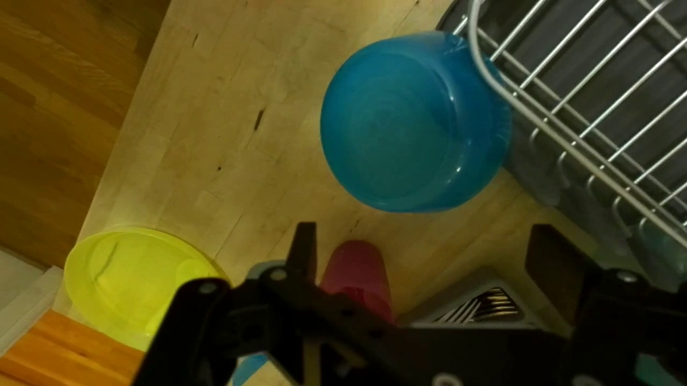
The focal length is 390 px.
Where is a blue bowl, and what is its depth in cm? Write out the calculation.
Pixel: (416, 118)
Endpoints: (361, 49), (462, 202)
Size in pixels = sqrt((462 - 361)**2 + (202 - 49)**2) = 183 px
Physical size ~ 10.5 cm
Distance from the camera = focal length * physical size / size in pixels = 390 * 10.5 / 183 = 22.4 cm
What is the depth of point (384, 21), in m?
0.31
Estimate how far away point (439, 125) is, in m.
0.20
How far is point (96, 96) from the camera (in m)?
1.30
